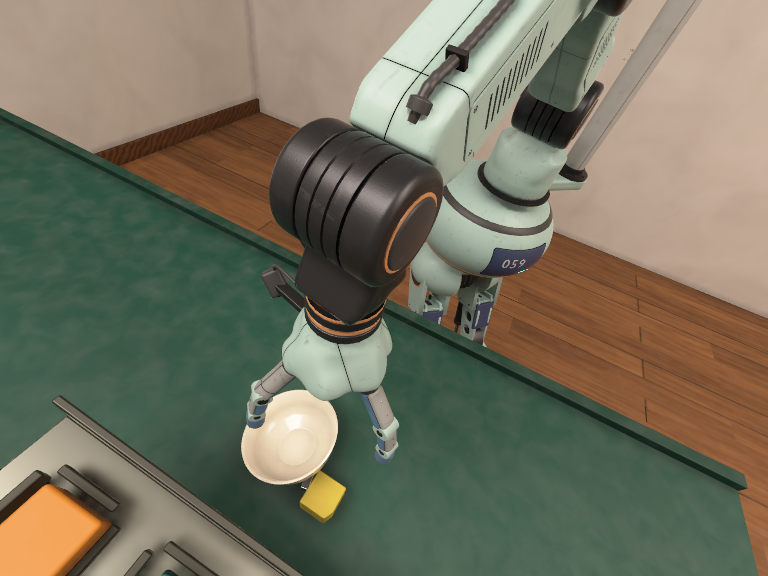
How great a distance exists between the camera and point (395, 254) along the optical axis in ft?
0.581

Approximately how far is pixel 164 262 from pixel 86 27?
2.009 m

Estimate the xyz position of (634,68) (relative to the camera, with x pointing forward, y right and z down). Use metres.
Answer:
(0.687, 0.495, -0.434)

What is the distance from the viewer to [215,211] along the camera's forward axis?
6.816 ft

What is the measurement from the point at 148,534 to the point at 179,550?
4.2cm

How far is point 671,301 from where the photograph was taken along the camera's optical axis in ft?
7.355

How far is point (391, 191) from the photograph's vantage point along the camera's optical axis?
15.6 centimetres

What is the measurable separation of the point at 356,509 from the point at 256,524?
0.130 m

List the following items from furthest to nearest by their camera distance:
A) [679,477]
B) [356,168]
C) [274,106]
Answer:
[274,106]
[679,477]
[356,168]

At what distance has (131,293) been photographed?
2.131ft

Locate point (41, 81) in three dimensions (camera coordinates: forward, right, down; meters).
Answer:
(1.733, -1.708, -1.030)

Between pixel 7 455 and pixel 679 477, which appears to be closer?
pixel 7 455

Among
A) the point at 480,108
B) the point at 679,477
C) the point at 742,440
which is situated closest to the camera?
the point at 480,108

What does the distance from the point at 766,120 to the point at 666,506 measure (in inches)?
88.47

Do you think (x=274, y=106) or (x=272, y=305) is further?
(x=274, y=106)

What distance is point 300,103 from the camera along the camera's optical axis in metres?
2.870

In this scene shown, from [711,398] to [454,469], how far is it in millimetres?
1984

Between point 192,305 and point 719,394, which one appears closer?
point 192,305

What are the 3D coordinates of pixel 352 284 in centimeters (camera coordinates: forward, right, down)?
(21.3, -1.9, -0.2)

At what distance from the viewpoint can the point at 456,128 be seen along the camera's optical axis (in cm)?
18.3

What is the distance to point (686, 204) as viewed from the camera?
2.112 metres

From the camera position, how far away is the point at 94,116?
200.2cm

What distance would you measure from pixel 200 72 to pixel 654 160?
3.029 meters
